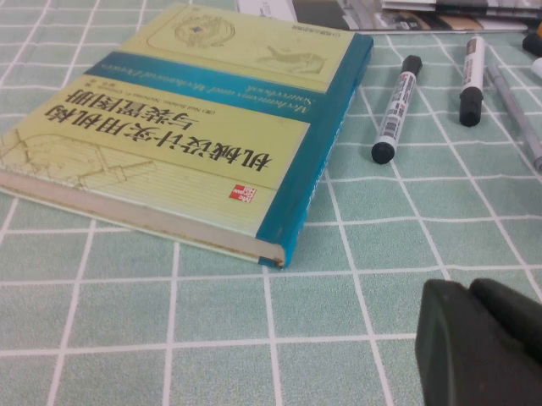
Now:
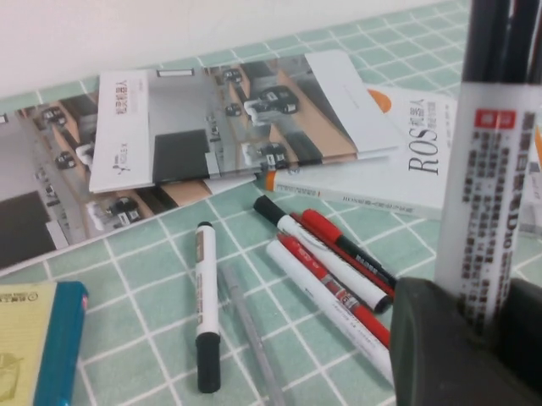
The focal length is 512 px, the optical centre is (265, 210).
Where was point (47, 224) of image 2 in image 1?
[344, 16]
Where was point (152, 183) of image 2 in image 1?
[433, 9]
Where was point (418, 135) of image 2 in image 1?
out of view
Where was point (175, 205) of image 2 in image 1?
[450, 27]
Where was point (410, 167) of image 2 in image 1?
out of view
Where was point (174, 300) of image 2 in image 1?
[440, 76]
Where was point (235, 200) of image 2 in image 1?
[503, 39]
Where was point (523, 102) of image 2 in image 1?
out of view
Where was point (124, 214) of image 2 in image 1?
[405, 22]
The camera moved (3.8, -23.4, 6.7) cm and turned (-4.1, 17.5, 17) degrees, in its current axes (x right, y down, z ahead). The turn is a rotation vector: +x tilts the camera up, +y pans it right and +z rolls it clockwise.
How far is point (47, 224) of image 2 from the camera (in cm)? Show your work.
In image 1: (344, 16)
Lens distortion: small
Corrected for the turn = (344, 16) rotated by (4.1, -17.5, -17) degrees = (119, -22)
Disparity in y = -22 - 224 = -246 px
Pixels from centre = -22 - 210 = -232 px
Depth = (focal length · move down - pixels from centre · move ahead) / disparity = (512 · (-23.4) - (-232) · 6.7) / (-246) = (-11980.8 - (-1554.4)) / (-246) = -10426.4 / (-246) = 42.4 cm
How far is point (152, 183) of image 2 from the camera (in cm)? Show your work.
In image 1: (433, 9)
Lens distortion: small
Corrected for the turn = (433, 9) rotated by (4.1, -17.5, -17) degrees = (205, -44)
Disparity in y = -44 - 183 = -227 px
Pixels from centre = -44 - 210 = -254 px
Depth = (focal length · move down - pixels from centre · move ahead) / disparity = (512 · (-23.4) - (-254) · 6.7) / (-227) = (-11980.8 - (-1701.8)) / (-227) = -10279 / (-227) = 45.3 cm
